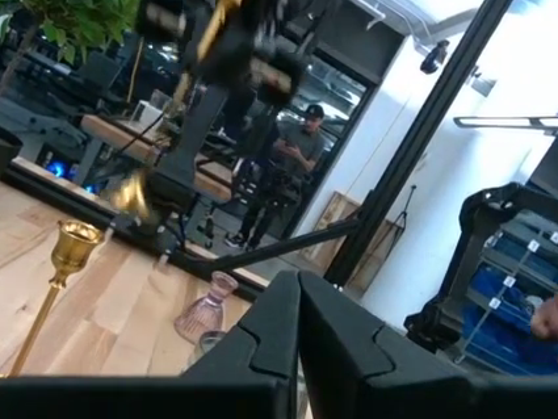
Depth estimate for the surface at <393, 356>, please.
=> 64 millimetres
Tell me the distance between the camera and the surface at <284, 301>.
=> 85 millimetres
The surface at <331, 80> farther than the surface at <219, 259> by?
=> 3707 millimetres
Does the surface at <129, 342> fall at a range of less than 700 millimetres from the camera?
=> Yes
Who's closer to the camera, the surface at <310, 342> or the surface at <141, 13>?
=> The surface at <310, 342>
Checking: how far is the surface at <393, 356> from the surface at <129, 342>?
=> 488 millimetres
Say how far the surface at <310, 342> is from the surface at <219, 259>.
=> 779 millimetres
